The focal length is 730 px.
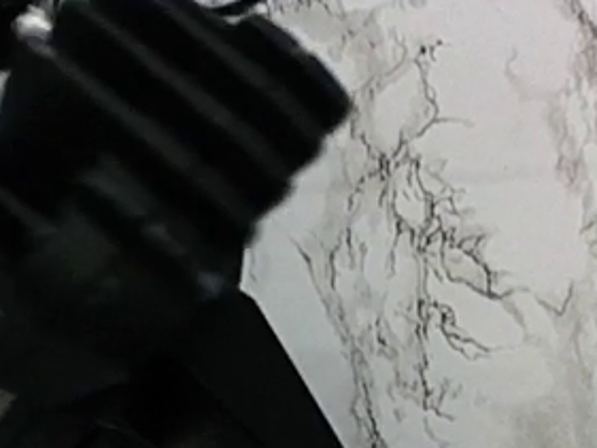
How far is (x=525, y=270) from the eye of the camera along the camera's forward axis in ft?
0.989

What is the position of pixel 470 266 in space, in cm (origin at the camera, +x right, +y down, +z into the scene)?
(7.3, 1.7, 30.5)

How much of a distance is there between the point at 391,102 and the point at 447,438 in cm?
16.5

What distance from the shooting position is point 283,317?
304 millimetres

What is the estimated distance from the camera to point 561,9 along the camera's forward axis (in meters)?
0.378

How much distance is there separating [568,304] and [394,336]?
75 mm

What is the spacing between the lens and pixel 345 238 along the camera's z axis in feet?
1.051

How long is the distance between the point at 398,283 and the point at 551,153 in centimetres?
9.9

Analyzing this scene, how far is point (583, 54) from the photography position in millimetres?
360

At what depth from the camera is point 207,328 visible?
12.6 cm

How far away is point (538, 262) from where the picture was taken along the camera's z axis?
11.90 inches

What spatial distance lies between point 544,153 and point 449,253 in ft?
0.234

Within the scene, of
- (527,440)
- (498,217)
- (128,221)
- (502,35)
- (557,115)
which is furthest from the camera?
(502,35)

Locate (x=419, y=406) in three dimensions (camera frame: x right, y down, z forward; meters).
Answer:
(0.048, 0.070, 0.277)

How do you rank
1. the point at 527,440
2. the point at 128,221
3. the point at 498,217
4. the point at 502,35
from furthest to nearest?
the point at 502,35 → the point at 498,217 → the point at 527,440 → the point at 128,221

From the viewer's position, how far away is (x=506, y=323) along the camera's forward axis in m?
0.290

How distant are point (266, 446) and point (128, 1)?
0.289 ft

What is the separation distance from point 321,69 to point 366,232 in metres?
0.259

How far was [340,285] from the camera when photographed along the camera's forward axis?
309 millimetres

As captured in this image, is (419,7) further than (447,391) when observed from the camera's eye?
Yes

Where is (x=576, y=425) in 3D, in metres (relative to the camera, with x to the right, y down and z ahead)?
(0.110, 0.075, 0.265)

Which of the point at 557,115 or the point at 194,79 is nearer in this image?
the point at 194,79

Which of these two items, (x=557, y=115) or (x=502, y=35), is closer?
(x=557, y=115)
